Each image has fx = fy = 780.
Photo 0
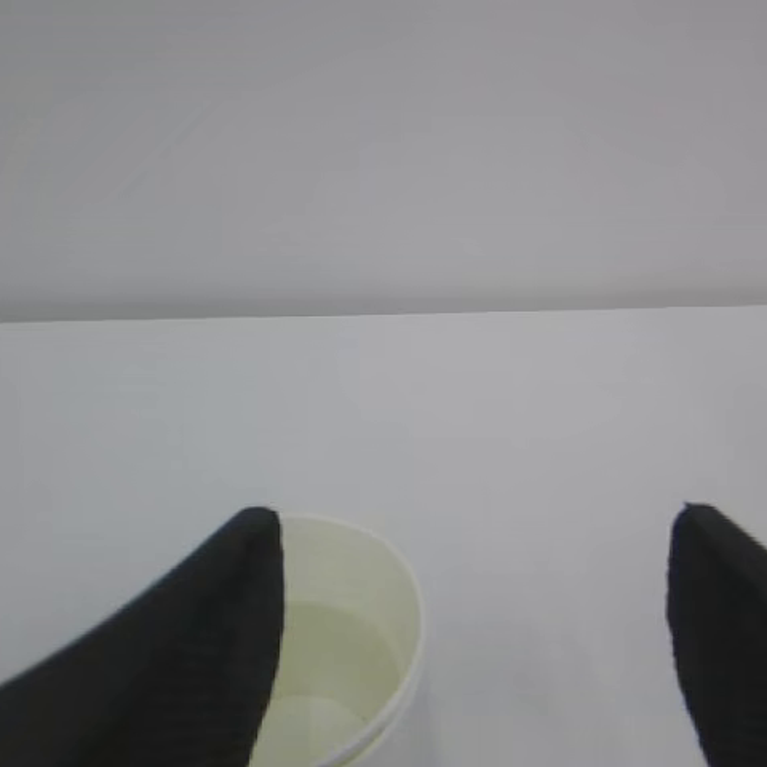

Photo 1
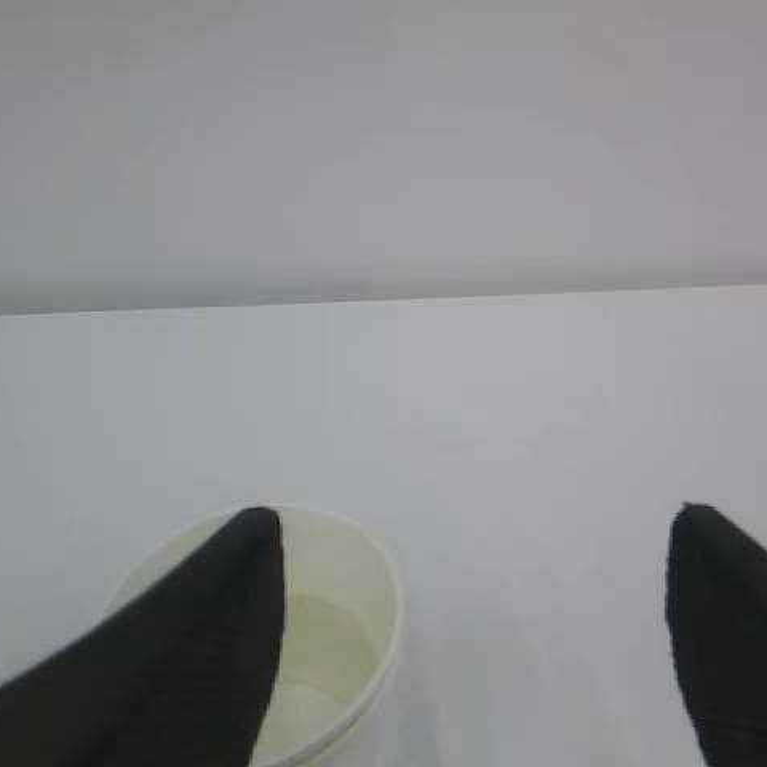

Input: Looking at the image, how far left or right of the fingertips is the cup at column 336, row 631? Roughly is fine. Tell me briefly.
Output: 38 millimeters left, more or less.
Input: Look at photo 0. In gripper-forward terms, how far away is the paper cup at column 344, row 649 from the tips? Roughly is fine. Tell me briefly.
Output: Something like 76 millimeters.
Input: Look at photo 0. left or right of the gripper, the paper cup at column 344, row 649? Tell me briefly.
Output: Left.
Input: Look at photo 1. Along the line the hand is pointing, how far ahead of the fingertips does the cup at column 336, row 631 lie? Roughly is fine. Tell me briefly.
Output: About 76 millimeters.
